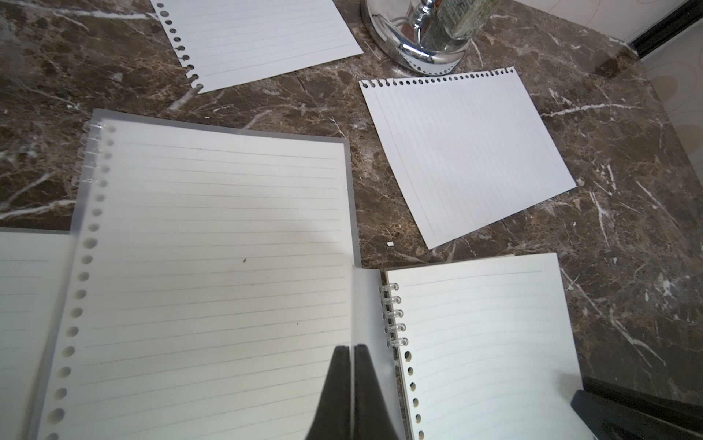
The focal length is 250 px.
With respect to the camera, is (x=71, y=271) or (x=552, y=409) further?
(x=552, y=409)

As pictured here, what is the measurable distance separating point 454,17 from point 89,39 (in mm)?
344

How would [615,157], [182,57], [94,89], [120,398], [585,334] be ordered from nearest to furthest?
[120,398], [94,89], [182,57], [585,334], [615,157]

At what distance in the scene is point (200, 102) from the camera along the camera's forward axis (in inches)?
8.15

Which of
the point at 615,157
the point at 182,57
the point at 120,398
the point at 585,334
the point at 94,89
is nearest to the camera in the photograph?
the point at 120,398

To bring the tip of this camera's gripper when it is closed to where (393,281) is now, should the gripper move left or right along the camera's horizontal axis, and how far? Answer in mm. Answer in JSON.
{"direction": "right", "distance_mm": 35}

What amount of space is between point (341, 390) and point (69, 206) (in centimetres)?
21.3

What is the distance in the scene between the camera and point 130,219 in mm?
164

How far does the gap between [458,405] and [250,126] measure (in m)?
0.270

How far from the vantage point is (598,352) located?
251mm

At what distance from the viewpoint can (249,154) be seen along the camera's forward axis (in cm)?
20.1

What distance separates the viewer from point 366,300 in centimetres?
19.4

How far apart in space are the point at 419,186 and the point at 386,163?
39 mm

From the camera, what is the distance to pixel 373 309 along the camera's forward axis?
0.194m

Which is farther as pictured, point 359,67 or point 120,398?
point 359,67

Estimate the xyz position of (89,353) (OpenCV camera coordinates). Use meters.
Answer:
(-0.148, 0.072, 0.140)

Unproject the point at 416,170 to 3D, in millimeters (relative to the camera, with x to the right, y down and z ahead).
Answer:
(69, -46, 251)

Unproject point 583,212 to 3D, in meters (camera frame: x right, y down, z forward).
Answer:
(0.292, -0.008, 0.307)

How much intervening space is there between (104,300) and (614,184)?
560 mm

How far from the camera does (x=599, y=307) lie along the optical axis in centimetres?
26.9

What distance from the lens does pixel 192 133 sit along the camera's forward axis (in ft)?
0.626

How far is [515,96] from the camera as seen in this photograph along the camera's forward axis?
33.3 centimetres

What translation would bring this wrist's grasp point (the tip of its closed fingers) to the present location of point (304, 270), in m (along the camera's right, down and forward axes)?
(-0.034, -0.014, 0.092)

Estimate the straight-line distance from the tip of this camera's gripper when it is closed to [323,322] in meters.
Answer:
0.090

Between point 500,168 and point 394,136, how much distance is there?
13.6cm

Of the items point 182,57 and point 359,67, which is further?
point 359,67

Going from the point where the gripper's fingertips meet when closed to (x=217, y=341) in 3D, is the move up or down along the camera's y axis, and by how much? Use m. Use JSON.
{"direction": "down", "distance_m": 0.024}
